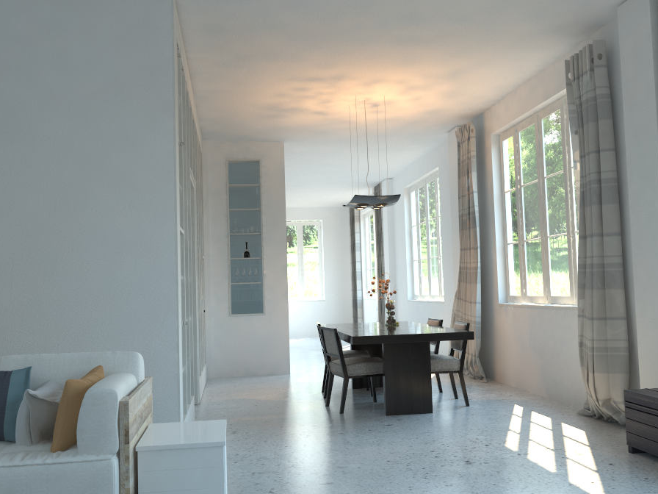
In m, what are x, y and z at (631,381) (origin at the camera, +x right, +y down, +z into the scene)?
(2.37, 1.05, 5.12)

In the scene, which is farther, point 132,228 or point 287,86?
point 287,86

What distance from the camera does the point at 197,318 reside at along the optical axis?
676 centimetres

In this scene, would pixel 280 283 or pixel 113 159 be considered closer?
pixel 113 159

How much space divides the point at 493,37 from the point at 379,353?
3.67 metres

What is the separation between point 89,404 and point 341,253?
546 inches

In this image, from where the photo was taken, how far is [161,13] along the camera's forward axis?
445 centimetres

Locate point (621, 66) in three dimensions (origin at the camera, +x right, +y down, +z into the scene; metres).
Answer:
(2.21, -1.36, 4.96)

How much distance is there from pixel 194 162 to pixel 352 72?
191 cm

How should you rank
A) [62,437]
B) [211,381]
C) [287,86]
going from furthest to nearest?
1. [211,381]
2. [287,86]
3. [62,437]

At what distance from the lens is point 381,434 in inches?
200

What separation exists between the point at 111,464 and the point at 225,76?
4.48 m

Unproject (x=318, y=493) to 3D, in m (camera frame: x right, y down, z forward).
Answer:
(-0.06, 1.38, 3.64)

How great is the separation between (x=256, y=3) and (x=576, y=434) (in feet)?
13.0

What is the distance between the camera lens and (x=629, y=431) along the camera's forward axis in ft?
14.2

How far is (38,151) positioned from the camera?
426 cm

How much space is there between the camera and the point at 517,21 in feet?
17.2

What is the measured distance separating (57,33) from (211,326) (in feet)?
16.9

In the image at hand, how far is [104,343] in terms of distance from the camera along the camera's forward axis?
424 centimetres

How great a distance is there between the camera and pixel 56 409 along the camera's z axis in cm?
288

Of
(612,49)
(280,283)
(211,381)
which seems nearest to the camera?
(612,49)

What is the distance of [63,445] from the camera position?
9.08 feet

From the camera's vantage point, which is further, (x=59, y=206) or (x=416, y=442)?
(x=416, y=442)
